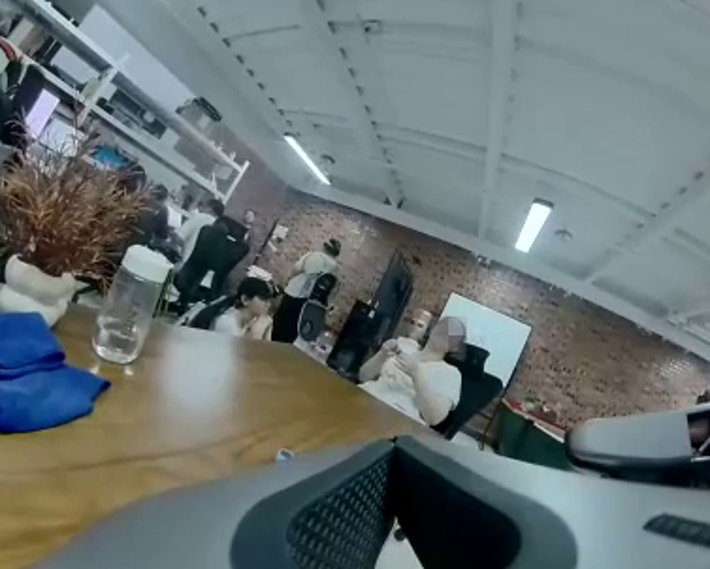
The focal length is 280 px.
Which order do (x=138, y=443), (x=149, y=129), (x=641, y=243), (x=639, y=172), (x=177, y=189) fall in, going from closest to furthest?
1. (x=138, y=443)
2. (x=639, y=172)
3. (x=641, y=243)
4. (x=149, y=129)
5. (x=177, y=189)

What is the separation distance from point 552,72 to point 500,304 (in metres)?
2.81

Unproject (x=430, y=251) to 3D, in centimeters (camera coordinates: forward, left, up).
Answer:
(397.5, -107.4, 48.4)

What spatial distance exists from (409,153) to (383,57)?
1.24 m

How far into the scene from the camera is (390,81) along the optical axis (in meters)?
2.21

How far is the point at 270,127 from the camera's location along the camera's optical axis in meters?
3.73

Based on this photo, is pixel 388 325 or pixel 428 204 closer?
pixel 388 325

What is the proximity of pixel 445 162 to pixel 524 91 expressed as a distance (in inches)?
52.59

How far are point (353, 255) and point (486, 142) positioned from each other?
8.415ft

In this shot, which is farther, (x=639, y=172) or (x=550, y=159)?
(x=550, y=159)

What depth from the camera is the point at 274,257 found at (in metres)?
4.67

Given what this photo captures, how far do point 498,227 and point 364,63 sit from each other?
2634 mm

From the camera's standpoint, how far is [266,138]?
12.494ft

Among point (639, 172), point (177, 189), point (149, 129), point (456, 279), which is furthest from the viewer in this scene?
point (456, 279)

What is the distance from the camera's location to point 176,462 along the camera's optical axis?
0.23 m

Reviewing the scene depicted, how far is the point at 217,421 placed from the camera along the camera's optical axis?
0.34m

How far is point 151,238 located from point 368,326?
243.9cm

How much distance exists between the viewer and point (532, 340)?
3255mm

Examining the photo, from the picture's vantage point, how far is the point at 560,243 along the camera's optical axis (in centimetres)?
307.5

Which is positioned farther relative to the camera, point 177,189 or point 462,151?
point 177,189

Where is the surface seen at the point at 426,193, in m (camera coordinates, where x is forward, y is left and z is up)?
(3.793, -0.975, 1.285)

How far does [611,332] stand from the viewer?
2.95 m

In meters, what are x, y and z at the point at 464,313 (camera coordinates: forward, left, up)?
(3.528, -1.428, -0.376)
